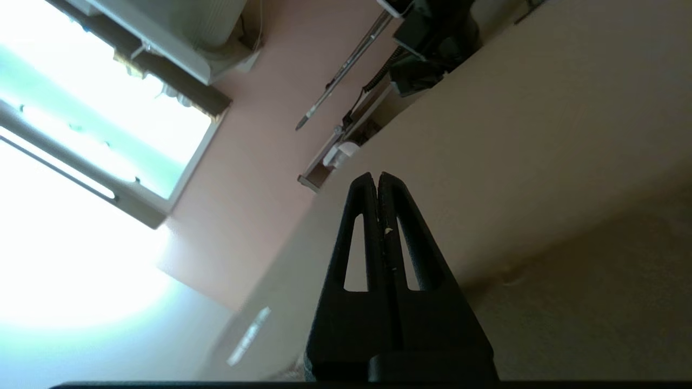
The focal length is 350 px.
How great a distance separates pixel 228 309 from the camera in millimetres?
2398

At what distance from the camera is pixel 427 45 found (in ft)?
1.268
